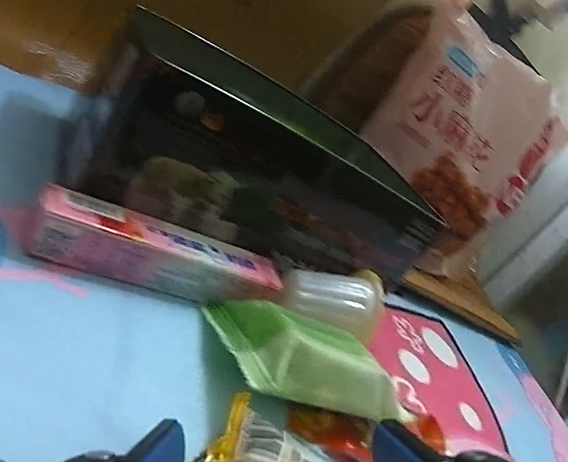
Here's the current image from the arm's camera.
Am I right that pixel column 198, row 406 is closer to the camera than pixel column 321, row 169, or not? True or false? true
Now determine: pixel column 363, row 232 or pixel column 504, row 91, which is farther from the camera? pixel column 504, row 91
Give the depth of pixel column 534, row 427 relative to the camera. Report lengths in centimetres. 39.9
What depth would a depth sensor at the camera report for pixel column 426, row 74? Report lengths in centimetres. 42.8
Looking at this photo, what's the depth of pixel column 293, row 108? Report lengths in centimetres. 35.4
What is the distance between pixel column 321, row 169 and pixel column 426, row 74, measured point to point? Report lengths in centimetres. 24.4
